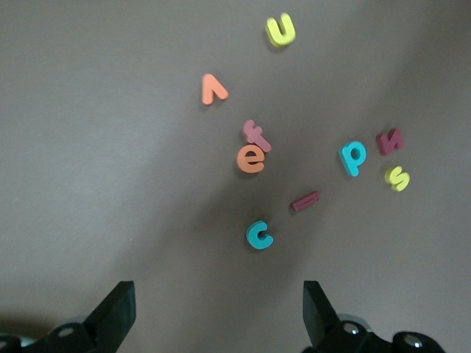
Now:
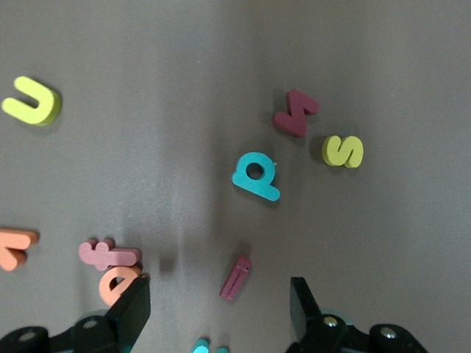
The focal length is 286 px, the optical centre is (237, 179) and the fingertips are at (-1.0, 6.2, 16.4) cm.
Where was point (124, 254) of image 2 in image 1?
[265, 143]
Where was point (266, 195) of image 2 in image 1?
[351, 169]
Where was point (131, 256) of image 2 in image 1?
[268, 146]
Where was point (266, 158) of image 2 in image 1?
[364, 152]
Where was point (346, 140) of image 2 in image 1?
[403, 173]
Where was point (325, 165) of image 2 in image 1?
[383, 179]
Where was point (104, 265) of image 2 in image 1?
[252, 140]
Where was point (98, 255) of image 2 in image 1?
[253, 133]
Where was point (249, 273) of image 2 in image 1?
[316, 202]
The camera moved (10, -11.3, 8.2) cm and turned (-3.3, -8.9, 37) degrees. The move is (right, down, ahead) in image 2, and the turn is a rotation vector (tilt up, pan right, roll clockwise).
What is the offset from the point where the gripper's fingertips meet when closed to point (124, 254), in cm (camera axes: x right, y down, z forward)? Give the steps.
Same point in image 1: (265, 143)
Lens distortion: small
Without the rotation = (265, 143) rotated by (3.3, 8.9, -37) degrees = (275, 102)
Disparity in y = 102 - 254 = -152 px
Pixels from centre = 102 - 179 = -77 px
Depth = (focal length × move down - pixels from centre × move ahead) / disparity = (286 × (-11.3) - (-77) × 8.2) / (-152) = (-3231.8 - (-631.4)) / (-152) = -2600.4 / (-152) = 17.1 cm
Right of the camera = (x - centre x) × depth / focal length = (124 - 237) × 17.1 / 286 = -6.8 cm
Down from the camera = (y - centre y) × depth / focal length = (254 - 179) × 17.1 / 286 = 4.5 cm
Offset = (right, down, depth) - fingertips = (-6.8, 4.5, 17.1) - (-1.0, 6.2, 16.4) = (-5.8, -1.7, 0.7) cm
Would the fingertips close on that exact spot? no
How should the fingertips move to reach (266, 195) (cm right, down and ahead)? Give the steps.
Same point in image 1: (351, 169)
Lens distortion: small
Without the rotation = (351, 169) rotated by (3.3, 8.9, -37) degrees = (367, 65)
Disparity in y = 65 - 195 = -130 px
Pixels from centre = 65 - 179 = -114 px
Depth = (focal length × move down - pixels from centre × move ahead) / disparity = (286 × (-11.3) - (-114) × 8.2) / (-130) = (-3231.8 - (-934.8)) / (-130) = -2297 / (-130) = 17.7 cm
Right of the camera = (x - centre x) × depth / focal length = (266 - 237) × 17.7 / 286 = 1.8 cm
Down from the camera = (y - centre y) × depth / focal length = (195 - 179) × 17.7 / 286 = 1.0 cm
Offset = (right, down, depth) - fingertips = (1.8, 1.0, 17.7) - (-1.0, 6.2, 16.4) = (2.8, -5.2, 1.3) cm
Would the fingertips close on that exact spot? no
